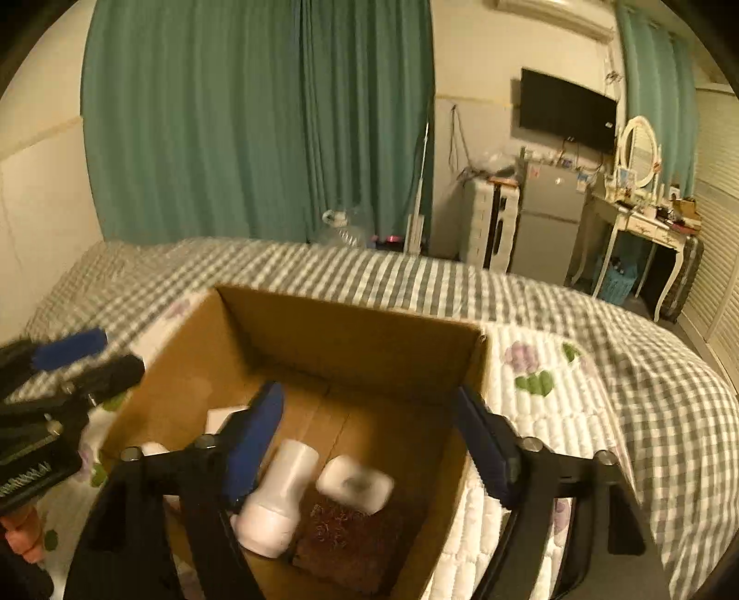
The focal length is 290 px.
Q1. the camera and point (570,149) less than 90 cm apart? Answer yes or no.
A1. No

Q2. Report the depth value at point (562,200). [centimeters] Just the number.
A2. 123.6

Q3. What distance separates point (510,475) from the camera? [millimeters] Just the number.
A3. 61

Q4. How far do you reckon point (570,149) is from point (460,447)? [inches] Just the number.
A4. 80.7

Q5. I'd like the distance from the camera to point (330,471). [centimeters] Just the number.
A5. 14.7

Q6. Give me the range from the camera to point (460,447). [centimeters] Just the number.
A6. 13.8

